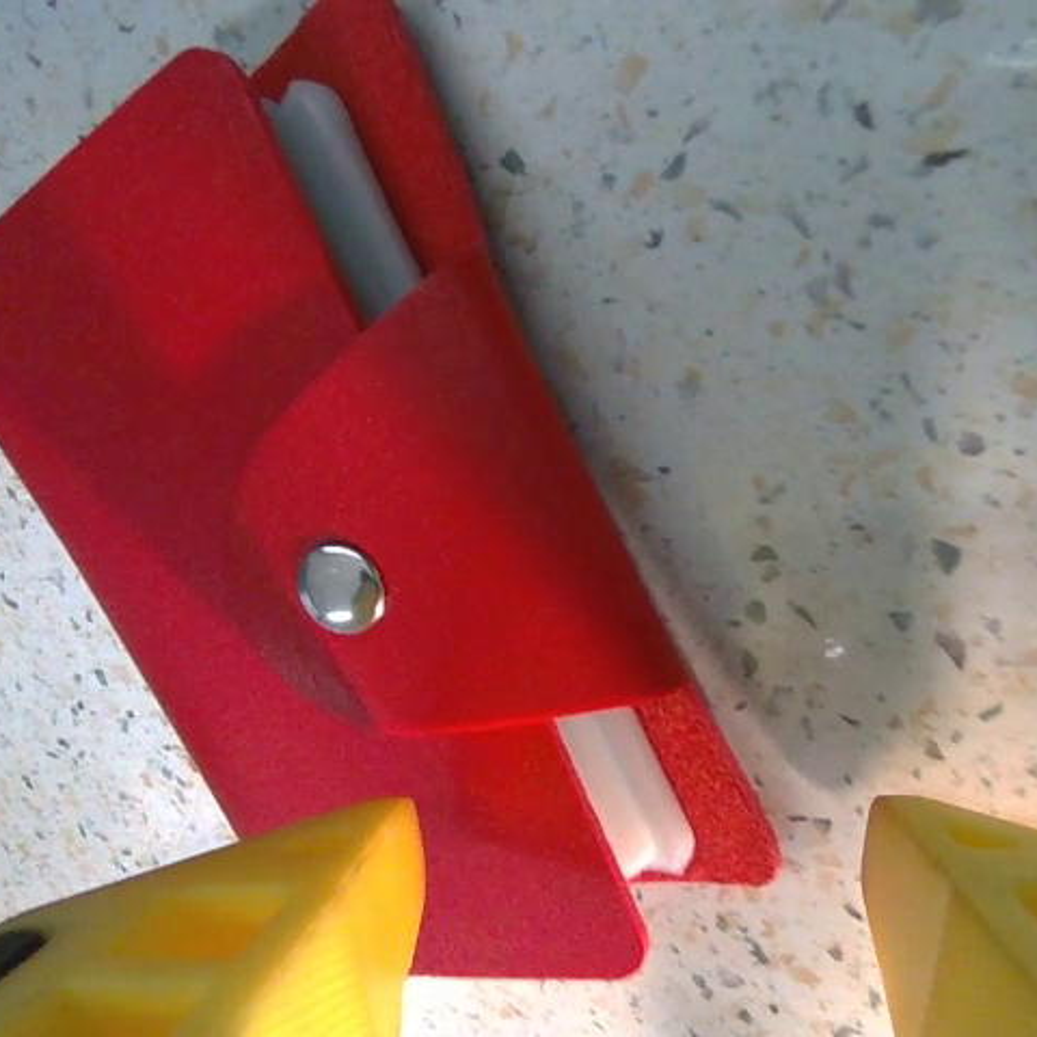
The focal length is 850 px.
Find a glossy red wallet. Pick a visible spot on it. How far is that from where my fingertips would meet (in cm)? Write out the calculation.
Where the fingertips would meet: at (642, 841), depth: about 9.3 cm
Glossy red wallet: at (154, 335), depth: about 9.2 cm
Forward = object depth - fingertip depth = 9.2 - 9.3 = -0.1 cm
Right of the fingertips: about -5.4 cm
Down from the fingertips: about -5.6 cm
Distance = sqrt(forward^2 + right^2 + down^2) = sqrt((-0.1)^2 + (-5.4)^2 + (-5.6)^2) = 7.8 cm
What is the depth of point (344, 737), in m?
0.106
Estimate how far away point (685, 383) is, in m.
0.086
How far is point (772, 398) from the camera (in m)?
0.083
